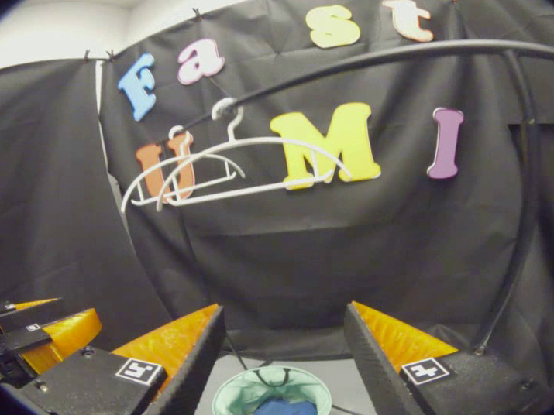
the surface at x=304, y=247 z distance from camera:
84.2 centimetres.
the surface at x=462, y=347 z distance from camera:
68.5 centimetres.
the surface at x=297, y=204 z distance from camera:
81.6 centimetres.
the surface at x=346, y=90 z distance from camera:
71.6 centimetres.
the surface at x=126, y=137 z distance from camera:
84.4 centimetres.
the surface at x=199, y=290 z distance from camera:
95.1 centimetres.
